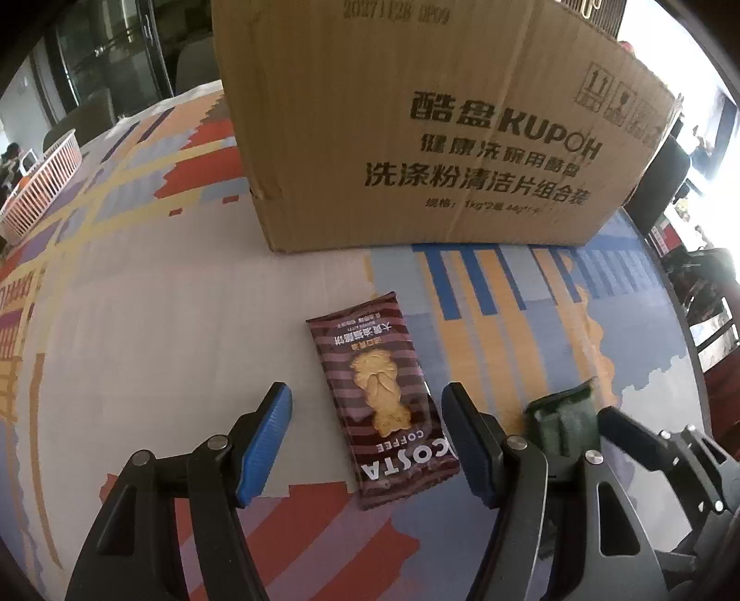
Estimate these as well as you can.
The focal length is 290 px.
> Would the brown COSTA biscuit packet make it through a 2 cm-wide passage? Reply YES or NO.
NO
> Work out which of the brown COSTA biscuit packet and the large KUPOH cardboard box is closer to the camera.
the large KUPOH cardboard box
